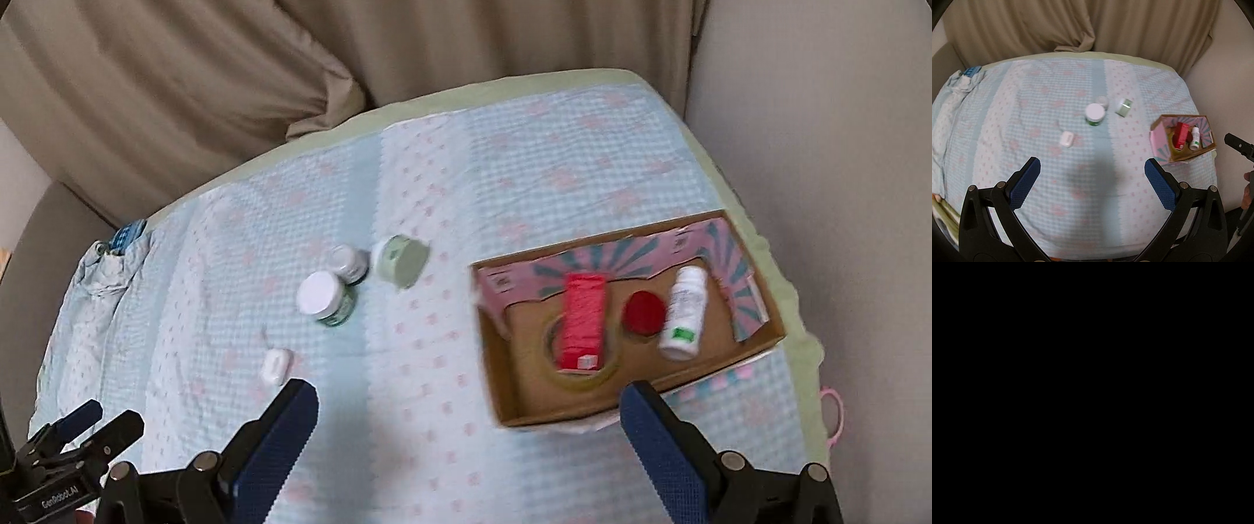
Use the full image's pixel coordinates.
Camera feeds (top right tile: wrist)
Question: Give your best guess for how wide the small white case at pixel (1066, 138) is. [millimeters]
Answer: Probably around 51 millimeters.

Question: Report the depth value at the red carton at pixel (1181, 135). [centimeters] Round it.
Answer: The red carton at pixel (1181, 135) sits about 39 centimeters away.

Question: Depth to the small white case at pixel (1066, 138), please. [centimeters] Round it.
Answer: Somewhere near 44 centimeters.

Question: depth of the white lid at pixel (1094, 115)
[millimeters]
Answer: The depth is 444 millimeters.

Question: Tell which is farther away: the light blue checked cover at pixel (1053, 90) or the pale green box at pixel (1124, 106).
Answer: The farther one is the light blue checked cover.

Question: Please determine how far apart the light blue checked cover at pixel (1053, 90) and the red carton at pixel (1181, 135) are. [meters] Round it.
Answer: Straight line: 0.60 meters.

